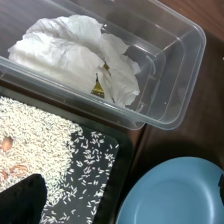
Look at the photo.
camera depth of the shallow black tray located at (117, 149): 29.9 centimetres
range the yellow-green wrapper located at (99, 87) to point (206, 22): 26.2 centimetres
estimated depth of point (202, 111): 34.0 centimetres
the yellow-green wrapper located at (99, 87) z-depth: 25.0 centimetres
